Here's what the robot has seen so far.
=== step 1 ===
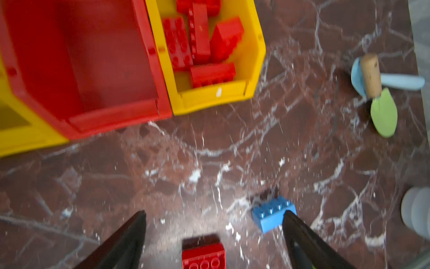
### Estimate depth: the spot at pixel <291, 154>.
278 millimeters

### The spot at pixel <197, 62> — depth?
221 millimeters

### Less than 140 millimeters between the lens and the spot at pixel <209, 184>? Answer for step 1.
no

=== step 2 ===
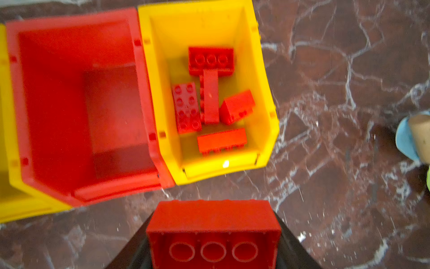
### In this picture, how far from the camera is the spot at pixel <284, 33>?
247 millimeters

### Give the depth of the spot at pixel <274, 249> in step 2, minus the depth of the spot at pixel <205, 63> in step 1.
-157 millimeters

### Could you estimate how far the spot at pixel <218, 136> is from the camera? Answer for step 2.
192 millimeters

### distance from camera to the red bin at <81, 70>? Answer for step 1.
198 millimeters

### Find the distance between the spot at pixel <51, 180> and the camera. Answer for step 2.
148 millimeters

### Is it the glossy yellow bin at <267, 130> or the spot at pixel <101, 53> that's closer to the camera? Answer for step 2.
the glossy yellow bin at <267, 130>

